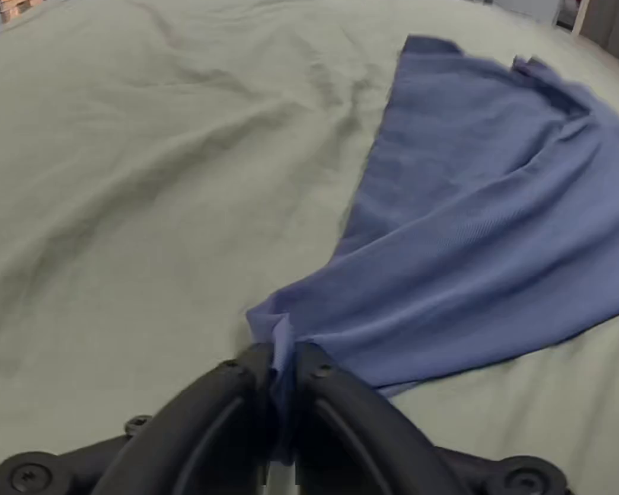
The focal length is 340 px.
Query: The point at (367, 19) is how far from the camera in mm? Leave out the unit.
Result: 426
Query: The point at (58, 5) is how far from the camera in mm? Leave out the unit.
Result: 536
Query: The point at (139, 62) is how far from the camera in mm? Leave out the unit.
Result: 281
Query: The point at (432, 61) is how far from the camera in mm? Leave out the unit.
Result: 316
